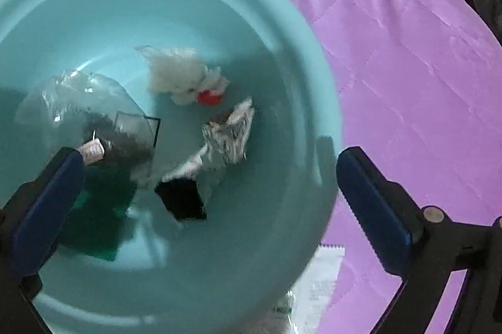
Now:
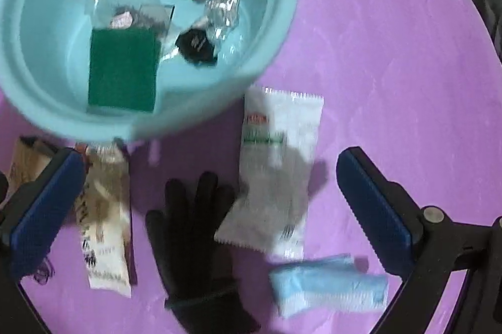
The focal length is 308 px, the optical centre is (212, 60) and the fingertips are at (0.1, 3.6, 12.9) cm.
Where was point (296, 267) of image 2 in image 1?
out of view
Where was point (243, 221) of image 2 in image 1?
out of view
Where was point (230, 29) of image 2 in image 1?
[233, 168]
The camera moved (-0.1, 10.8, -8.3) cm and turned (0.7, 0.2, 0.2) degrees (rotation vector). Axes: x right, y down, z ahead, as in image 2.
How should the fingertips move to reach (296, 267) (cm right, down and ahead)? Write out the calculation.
Match in image 1: out of view, so can't triangulate
Estimated depth ≈ 19.5 cm
Right of the camera ≈ 6.6 cm
Down from the camera ≈ 16.3 cm
From the fingertips = (right, down, depth) − fingertips = (6.6, 16.3, 19.5) − (0.1, 3.6, 12.9) = (6.5, 12.7, 6.6) cm
If I closed now, would that point be between the fingertips? no
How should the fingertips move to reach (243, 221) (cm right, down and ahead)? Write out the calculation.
Match in image 1: out of view, so can't triangulate
Estimated depth ≈ 21.0 cm
Right of the camera ≈ 2.3 cm
Down from the camera ≈ 12.2 cm
From the fingertips = (right, down, depth) − fingertips = (2.3, 12.2, 21.0) − (0.1, 3.6, 12.9) = (2.2, 8.6, 8.1) cm
If I closed now, would that point be between the fingertips? no
